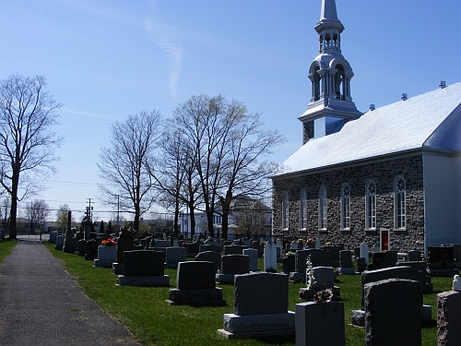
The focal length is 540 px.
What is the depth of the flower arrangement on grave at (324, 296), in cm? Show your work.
Edge pixels: (313, 296), (333, 295)
Actual size ≈ 23.7 cm
Size in the image = √((333 - 313)² + (296 - 295)²) = 20 px
Distance from the camera = focal length × actual size / size in the image = 540 × 23.7 / 20 = 639.9 cm
